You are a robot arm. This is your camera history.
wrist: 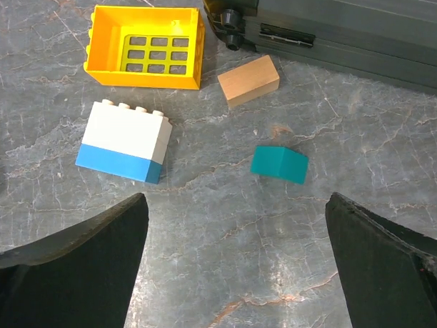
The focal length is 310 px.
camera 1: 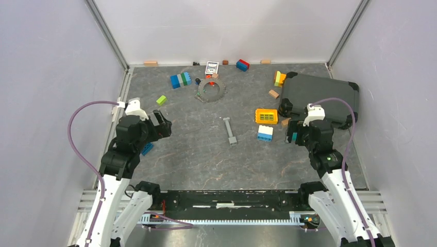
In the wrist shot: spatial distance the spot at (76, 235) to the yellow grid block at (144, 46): 10.0 inches
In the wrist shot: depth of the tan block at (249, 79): 10.6 inches
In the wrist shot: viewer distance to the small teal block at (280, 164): 10.2 inches
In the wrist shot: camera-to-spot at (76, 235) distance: 3.8 inches
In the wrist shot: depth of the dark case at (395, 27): 7.6 inches
